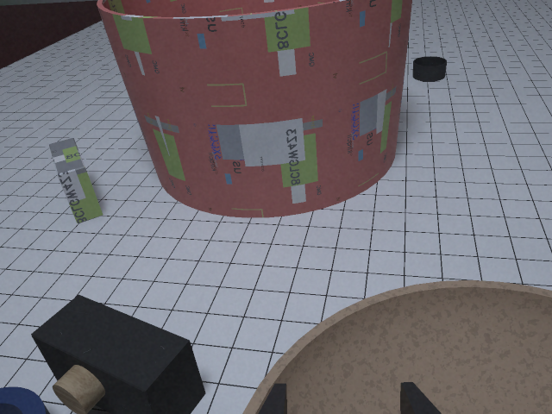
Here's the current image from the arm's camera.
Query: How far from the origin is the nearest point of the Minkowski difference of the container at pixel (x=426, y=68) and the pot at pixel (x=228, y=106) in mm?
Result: 101
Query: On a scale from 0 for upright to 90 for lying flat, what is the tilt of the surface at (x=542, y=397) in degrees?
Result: 54
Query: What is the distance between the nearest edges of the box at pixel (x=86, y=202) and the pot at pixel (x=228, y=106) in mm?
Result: 44
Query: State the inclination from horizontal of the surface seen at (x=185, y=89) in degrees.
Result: 87
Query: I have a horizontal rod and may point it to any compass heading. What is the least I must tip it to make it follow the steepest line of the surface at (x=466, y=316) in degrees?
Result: 56
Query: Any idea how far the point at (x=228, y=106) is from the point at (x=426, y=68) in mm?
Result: 296
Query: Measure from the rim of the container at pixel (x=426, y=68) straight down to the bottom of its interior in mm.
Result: 13
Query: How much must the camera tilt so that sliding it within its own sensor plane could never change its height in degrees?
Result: 56
